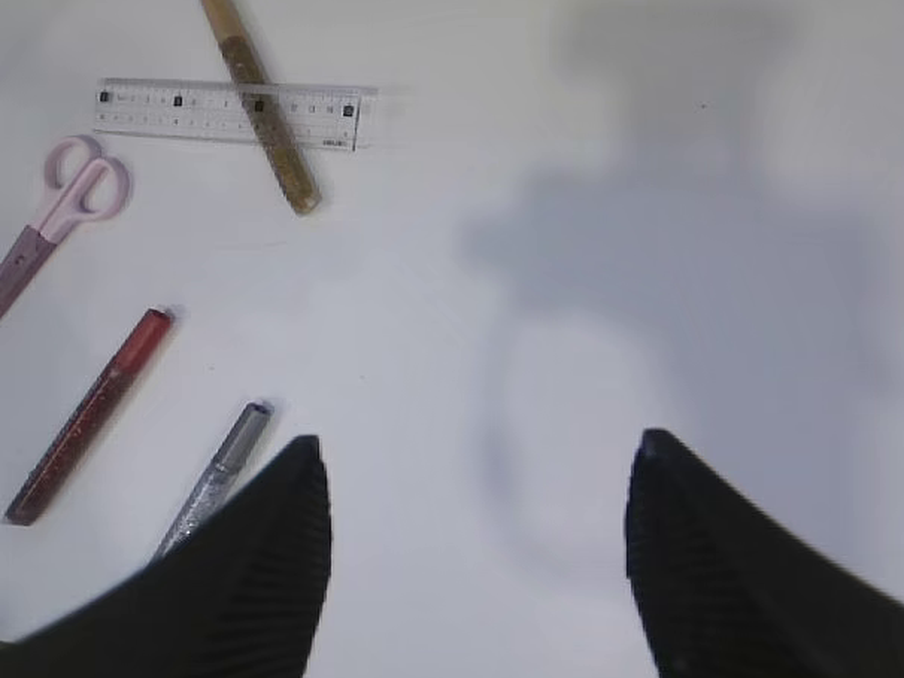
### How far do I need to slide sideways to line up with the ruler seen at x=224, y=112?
Left by 12 cm

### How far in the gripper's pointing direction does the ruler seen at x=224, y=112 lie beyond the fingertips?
28 cm

